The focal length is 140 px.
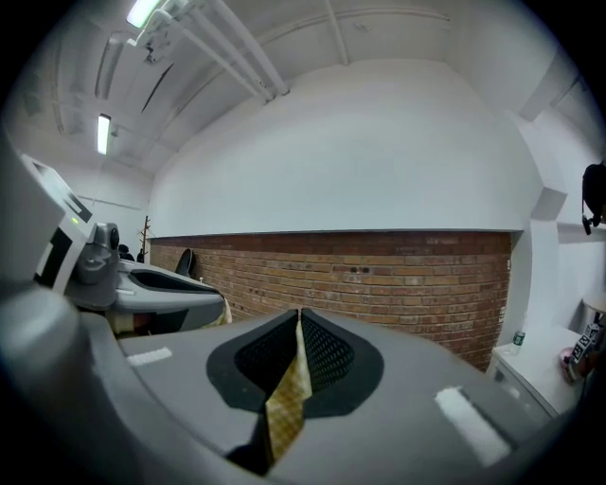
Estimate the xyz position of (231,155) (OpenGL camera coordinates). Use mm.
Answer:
(-670, 798, -1162)

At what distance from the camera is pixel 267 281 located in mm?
1061

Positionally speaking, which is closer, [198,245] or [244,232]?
[244,232]

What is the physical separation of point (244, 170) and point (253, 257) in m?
0.71

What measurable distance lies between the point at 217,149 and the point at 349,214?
1.58m

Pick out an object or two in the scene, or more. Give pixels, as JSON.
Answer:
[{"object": "clothing", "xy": [288, 397]}]

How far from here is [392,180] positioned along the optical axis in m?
0.65

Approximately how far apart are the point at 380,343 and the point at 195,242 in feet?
6.58

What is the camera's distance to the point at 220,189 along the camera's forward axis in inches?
46.12

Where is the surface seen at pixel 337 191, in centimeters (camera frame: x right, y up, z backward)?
(19.5, 26.7, -75.8)

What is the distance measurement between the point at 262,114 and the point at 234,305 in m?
1.83

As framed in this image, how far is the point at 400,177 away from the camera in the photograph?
2.062ft

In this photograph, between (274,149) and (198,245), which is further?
(198,245)

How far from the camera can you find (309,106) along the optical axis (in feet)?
2.89

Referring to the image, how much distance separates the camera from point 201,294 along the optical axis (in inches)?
4.34

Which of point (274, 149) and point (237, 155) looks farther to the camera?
point (237, 155)

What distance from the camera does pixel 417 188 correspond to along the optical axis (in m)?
0.59

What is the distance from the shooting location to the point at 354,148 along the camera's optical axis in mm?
732
